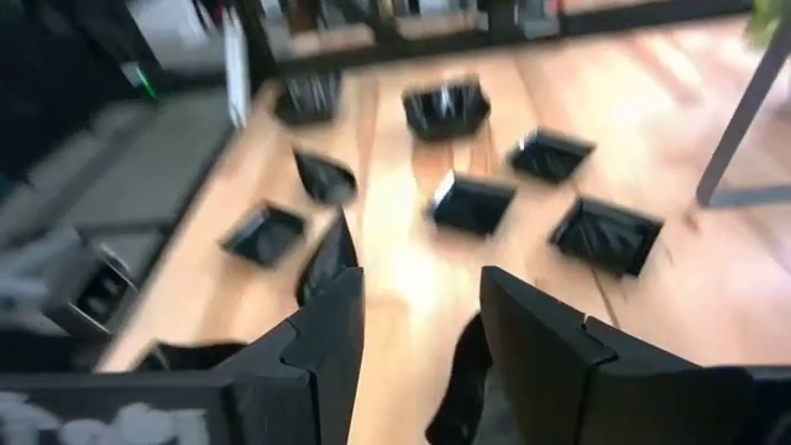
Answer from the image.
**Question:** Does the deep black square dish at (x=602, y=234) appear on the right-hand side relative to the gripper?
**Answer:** yes

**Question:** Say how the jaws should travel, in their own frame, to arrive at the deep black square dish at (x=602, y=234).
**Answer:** 5.6 in right; 2.2 in down; 7.0 in forward

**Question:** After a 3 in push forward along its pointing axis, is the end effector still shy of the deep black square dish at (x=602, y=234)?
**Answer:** yes

